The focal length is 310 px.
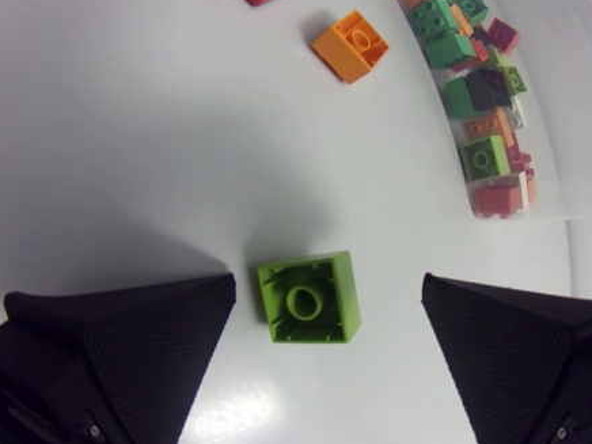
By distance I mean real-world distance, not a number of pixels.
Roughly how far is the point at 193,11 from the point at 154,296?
13.0cm

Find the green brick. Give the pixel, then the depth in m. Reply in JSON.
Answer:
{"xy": [307, 298], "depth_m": 0.116}

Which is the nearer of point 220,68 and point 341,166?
point 220,68

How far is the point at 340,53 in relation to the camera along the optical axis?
0.472 ft

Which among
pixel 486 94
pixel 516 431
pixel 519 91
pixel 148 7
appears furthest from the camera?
pixel 486 94

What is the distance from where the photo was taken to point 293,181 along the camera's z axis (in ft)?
0.458

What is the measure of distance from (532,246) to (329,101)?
12.73 inches

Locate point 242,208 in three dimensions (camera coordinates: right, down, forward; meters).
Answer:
(-0.022, -0.005, 0.126)

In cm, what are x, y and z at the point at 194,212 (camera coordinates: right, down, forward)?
(-3.9, -0.3, 11.6)

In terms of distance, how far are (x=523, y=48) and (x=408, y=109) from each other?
0.096 metres

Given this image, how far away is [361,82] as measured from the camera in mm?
169

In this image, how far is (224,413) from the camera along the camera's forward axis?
11.1cm

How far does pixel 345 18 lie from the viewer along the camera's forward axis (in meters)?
0.137

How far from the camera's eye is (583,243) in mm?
416

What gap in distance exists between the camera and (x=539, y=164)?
157 mm

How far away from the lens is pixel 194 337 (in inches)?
3.14

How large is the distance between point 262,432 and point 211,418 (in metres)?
0.026

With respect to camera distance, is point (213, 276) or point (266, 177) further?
point (266, 177)
